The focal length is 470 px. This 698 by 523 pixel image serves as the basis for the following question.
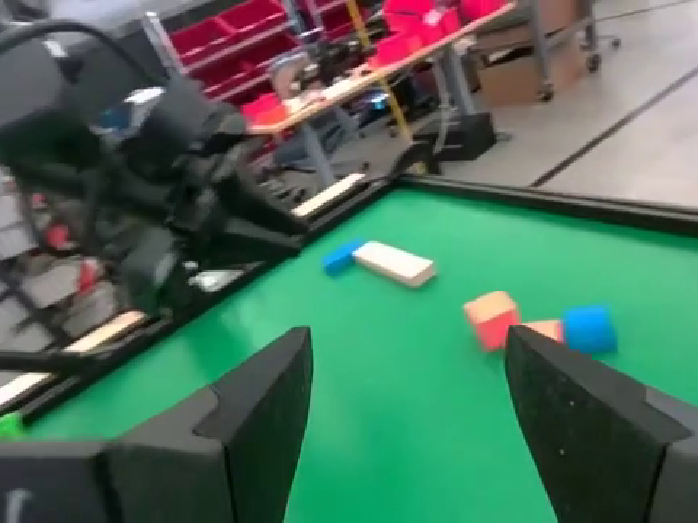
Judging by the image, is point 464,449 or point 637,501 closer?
point 637,501

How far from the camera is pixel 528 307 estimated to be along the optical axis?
387mm

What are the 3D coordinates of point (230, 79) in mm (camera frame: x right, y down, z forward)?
(-1045, -1611, 4164)

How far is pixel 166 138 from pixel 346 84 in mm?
2417

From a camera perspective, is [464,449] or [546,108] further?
[546,108]

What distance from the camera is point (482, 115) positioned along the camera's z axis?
10.299 feet

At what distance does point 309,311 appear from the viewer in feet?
1.74

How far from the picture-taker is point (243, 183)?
360mm

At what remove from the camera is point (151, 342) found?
0.61m

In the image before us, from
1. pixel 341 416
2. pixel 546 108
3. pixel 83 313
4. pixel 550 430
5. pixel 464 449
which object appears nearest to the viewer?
pixel 550 430

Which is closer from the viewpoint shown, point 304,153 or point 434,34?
point 434,34

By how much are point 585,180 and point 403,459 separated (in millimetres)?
2287

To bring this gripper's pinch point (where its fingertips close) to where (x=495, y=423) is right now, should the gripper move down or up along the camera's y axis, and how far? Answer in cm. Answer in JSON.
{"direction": "down", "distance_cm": 8.8}

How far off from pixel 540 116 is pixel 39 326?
129.46 inches

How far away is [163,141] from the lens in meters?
0.31

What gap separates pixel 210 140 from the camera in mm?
329

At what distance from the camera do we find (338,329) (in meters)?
0.48

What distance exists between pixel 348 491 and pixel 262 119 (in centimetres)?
254.5

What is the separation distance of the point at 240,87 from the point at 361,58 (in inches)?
68.66

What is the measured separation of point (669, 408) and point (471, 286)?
0.39m

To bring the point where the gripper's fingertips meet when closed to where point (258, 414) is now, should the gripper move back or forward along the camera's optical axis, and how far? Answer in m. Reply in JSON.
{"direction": "back", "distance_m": 0.041}

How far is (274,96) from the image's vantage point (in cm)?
274.3

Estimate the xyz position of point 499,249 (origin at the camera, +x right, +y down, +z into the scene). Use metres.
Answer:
(0.156, -0.013, 0.481)

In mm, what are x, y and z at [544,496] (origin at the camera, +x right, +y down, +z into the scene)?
(107, 129, 252)

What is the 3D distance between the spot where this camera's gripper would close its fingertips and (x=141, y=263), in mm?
223

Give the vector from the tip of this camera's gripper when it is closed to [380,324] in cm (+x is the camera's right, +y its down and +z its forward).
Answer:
(1.7, 4.2, 34.5)

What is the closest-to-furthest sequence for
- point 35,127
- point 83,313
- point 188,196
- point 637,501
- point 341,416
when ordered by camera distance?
point 637,501
point 35,127
point 188,196
point 341,416
point 83,313
